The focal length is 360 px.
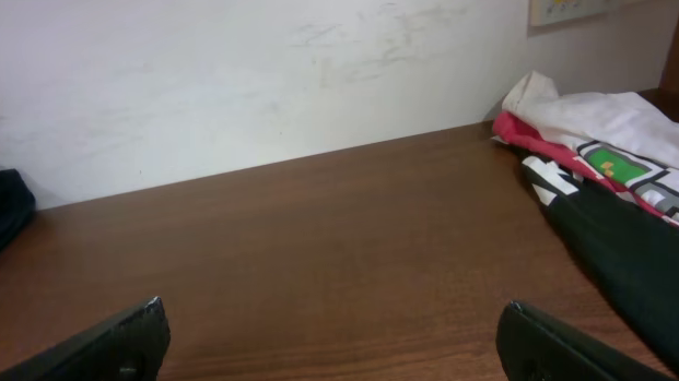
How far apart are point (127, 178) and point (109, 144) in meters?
0.067

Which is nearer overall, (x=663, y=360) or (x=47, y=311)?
(x=663, y=360)

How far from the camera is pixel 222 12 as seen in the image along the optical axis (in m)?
0.520

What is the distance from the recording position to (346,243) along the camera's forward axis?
1.301 ft

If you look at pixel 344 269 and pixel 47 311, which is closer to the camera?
pixel 344 269

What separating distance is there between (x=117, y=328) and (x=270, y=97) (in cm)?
54.7

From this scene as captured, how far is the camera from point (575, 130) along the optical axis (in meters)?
0.422

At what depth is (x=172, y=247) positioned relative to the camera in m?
0.456

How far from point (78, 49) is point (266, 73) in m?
0.287

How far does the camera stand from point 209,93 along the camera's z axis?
0.574 meters

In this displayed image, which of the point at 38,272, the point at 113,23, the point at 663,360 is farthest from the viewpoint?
the point at 113,23

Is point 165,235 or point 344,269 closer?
point 344,269

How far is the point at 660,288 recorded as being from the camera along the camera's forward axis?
26.3 centimetres

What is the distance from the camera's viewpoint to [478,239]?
1.194 ft

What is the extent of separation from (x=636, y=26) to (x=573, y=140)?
29.5 centimetres

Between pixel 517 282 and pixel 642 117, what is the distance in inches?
9.98

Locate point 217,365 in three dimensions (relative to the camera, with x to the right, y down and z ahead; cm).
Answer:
(-10.1, 14.4, 29.0)

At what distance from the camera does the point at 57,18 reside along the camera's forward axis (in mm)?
508

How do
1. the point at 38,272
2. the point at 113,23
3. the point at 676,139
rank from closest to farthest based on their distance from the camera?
the point at 676,139 < the point at 38,272 < the point at 113,23

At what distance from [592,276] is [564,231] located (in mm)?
53

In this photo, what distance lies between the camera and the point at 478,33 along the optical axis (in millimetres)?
548

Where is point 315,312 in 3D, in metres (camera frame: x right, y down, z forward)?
(-0.022, 0.110, 0.319)

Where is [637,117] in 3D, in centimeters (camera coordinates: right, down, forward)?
(32.8, -8.1, 39.2)
